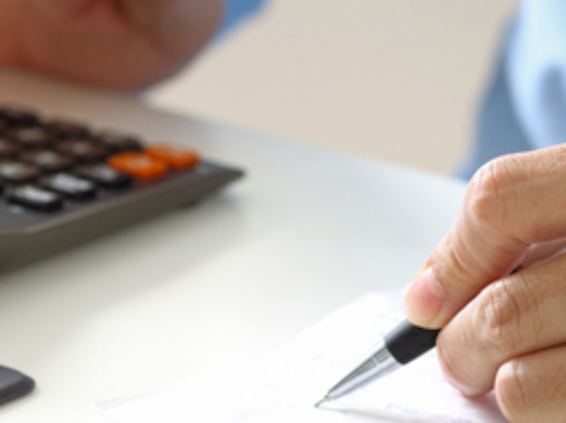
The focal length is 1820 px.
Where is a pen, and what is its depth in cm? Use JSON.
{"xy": [386, 358], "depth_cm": 41.1}
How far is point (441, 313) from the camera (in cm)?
41.5
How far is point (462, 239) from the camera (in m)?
0.411
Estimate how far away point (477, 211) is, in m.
0.406
